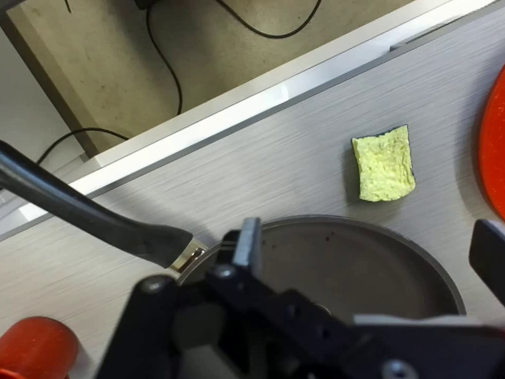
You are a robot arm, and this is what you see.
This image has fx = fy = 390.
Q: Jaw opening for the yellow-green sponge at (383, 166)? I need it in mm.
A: Roughly 50 mm
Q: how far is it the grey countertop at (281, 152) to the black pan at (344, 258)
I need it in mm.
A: Roughly 134 mm
